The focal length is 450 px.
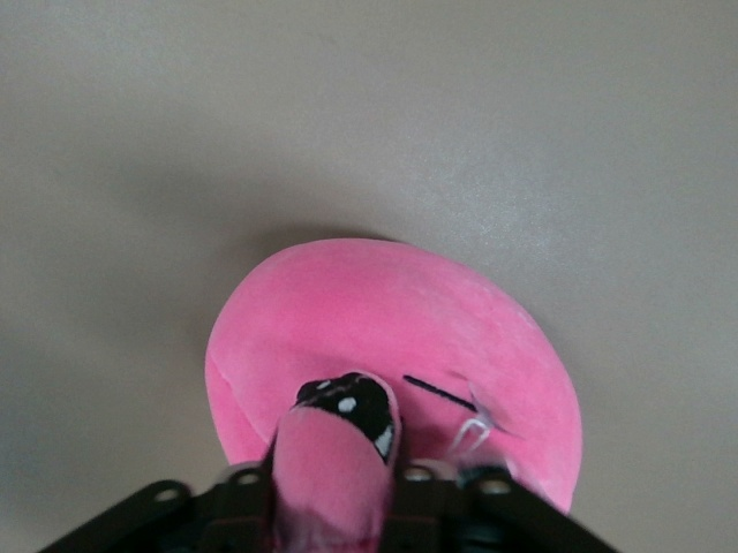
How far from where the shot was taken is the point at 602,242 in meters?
0.269

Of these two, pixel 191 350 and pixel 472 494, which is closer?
pixel 472 494

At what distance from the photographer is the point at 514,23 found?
24.7cm

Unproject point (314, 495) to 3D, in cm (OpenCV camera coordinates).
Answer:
(-1.4, 5.2, 10.6)

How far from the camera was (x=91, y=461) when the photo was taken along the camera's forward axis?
300 mm

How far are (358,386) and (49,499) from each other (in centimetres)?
29.6

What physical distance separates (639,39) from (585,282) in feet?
0.461

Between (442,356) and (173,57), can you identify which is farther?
(173,57)

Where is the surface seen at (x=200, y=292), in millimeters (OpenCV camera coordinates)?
(-107, 9, 278)

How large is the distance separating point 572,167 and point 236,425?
22.8cm

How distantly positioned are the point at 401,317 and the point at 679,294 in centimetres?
20.9

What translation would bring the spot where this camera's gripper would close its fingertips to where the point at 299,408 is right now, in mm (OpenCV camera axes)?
(-11, -20, -29)

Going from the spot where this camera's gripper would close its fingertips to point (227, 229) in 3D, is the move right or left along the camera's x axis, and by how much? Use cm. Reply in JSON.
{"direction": "left", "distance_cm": 7.6}

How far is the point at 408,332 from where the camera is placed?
0.164 m

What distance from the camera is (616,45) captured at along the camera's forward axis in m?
0.249

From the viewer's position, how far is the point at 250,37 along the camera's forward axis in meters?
0.251

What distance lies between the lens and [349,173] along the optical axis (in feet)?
0.865

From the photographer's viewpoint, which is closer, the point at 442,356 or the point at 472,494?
the point at 472,494

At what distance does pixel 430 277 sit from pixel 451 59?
0.127 metres

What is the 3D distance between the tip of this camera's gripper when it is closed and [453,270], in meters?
0.129

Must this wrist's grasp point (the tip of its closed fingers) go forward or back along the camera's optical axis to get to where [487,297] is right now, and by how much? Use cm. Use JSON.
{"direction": "forward", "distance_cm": 8.9}

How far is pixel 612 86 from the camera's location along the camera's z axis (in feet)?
0.829

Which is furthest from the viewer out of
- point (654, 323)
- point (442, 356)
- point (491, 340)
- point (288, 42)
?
point (654, 323)

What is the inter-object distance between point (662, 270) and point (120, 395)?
353 millimetres

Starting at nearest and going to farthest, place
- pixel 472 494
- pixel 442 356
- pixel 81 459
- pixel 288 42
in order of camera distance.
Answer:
pixel 472 494
pixel 442 356
pixel 288 42
pixel 81 459

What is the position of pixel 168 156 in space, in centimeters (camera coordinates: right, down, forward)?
(-12.0, -7.3, 26.3)

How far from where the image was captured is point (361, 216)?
26.8cm
